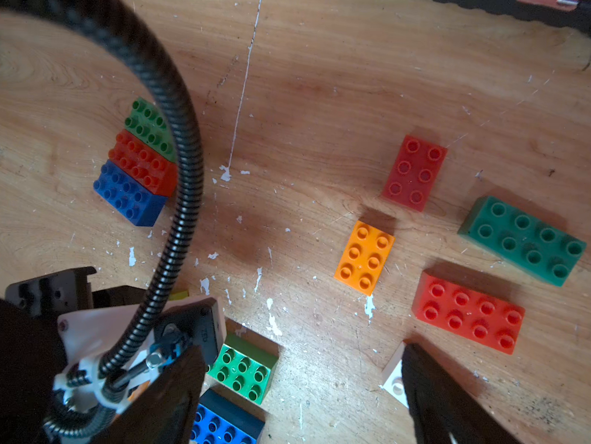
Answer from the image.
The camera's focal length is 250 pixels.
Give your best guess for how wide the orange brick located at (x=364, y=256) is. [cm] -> Best guess: 3 centimetres.
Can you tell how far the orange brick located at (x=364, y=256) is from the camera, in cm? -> Somewhere near 20 centimetres.
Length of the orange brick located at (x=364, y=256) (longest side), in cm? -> That's around 5 centimetres.
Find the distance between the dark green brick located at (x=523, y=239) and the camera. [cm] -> 17 centimetres.
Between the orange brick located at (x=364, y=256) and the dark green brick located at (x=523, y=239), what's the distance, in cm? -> approx 11 centimetres
